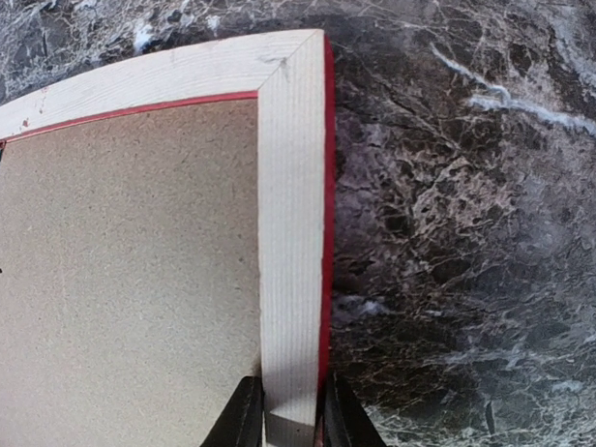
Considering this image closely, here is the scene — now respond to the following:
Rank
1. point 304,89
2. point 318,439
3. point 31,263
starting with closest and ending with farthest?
point 304,89 → point 318,439 → point 31,263

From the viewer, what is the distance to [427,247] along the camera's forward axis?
89mm

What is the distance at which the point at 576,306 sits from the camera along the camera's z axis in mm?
79

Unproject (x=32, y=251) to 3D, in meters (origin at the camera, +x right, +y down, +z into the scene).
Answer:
(-0.117, 0.012, 0.114)

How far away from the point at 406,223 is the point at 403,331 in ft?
0.109

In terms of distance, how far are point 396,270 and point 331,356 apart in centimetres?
3.5

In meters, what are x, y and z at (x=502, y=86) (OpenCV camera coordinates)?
(0.059, -0.039, 0.077)

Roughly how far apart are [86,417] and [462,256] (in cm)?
18.2

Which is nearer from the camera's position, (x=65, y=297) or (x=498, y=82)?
(x=498, y=82)

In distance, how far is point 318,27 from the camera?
86 millimetres

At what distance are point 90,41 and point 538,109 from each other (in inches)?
6.52

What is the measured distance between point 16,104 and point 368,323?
156 millimetres

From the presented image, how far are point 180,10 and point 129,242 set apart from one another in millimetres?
83

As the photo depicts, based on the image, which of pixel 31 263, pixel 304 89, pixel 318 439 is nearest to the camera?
pixel 304 89

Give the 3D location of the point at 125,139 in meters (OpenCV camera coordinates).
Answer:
(-0.056, -0.027, 0.095)

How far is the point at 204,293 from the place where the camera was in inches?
3.85

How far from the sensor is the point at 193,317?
0.327 feet

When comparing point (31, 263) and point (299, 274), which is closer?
point (299, 274)

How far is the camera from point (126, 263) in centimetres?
10.2

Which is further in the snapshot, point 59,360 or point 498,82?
point 59,360

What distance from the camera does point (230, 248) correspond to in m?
0.094

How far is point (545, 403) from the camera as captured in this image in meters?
0.085

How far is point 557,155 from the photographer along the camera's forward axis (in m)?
0.076
